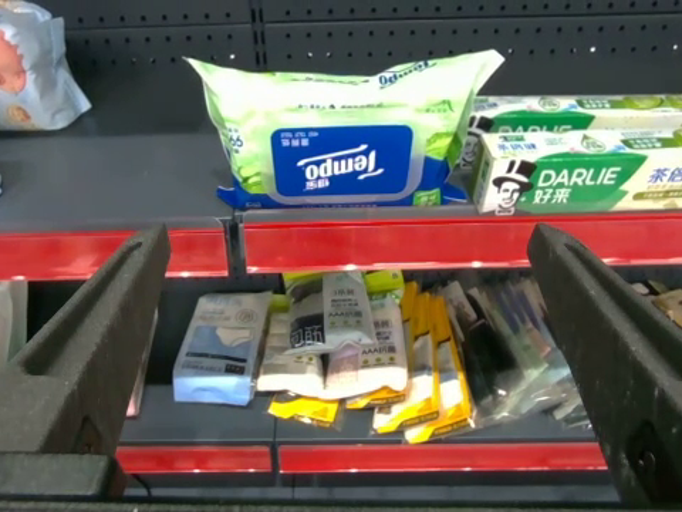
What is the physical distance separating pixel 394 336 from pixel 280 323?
18.3 cm

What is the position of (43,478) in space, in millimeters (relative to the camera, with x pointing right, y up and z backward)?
(-41, -30, -62)

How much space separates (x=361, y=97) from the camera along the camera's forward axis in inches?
12.12

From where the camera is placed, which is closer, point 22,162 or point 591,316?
point 591,316

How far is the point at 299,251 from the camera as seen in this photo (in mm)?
367

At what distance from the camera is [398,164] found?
335 millimetres

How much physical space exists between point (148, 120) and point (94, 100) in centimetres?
8.7

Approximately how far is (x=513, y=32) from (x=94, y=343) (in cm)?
61.6

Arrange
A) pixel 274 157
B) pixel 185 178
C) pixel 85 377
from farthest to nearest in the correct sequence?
pixel 185 178
pixel 274 157
pixel 85 377

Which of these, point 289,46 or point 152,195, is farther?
point 289,46

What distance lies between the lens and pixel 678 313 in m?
0.769

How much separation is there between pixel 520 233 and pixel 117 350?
1.094 ft

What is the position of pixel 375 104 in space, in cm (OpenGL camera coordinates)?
(2.2, 9.7, -30.9)

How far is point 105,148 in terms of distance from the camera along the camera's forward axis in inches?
17.75

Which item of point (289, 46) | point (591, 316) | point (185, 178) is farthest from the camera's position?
point (289, 46)

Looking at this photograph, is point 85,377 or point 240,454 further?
point 240,454

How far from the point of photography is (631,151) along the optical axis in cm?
34.8

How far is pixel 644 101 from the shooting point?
396 millimetres

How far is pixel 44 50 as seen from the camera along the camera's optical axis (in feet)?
1.420

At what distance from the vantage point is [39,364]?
0.082m

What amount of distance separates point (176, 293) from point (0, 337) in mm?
272

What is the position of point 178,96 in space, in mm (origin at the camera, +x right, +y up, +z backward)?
(-187, 182, -532)

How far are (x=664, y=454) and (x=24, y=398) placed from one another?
0.106 meters
